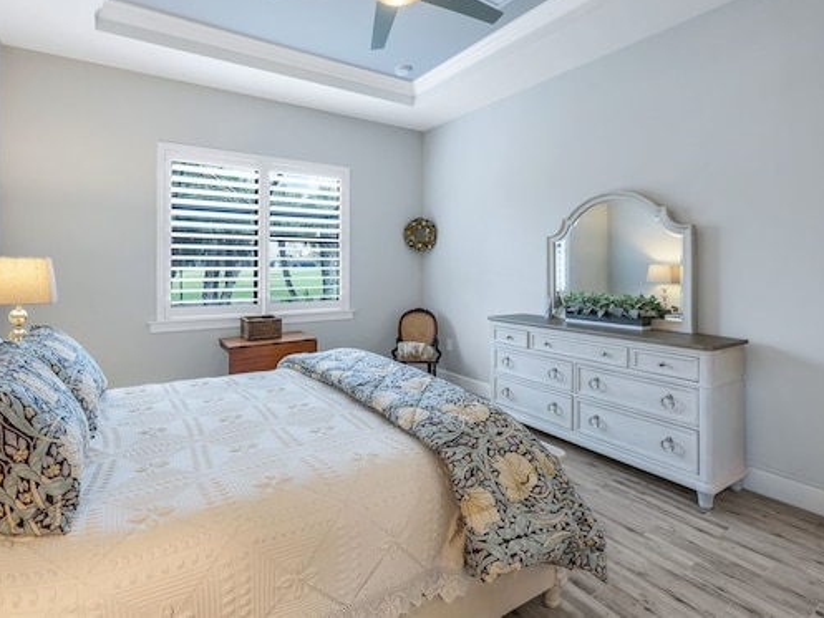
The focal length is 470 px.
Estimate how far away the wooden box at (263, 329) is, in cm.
398.8
